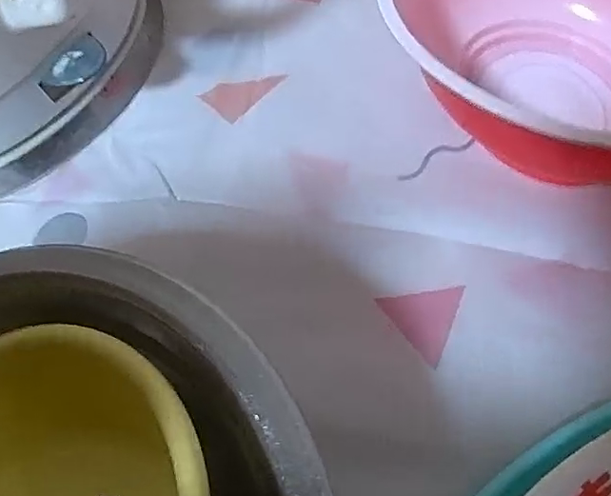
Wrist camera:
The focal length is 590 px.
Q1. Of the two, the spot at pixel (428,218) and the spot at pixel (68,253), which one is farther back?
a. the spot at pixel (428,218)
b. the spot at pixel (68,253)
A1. a.

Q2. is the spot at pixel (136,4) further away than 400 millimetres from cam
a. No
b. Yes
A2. a.

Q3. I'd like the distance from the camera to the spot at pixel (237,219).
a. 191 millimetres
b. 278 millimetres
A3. a.

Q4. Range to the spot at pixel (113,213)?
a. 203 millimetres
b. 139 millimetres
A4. a.

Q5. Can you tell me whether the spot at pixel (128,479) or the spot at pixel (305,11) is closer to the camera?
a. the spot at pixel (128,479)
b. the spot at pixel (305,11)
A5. a.

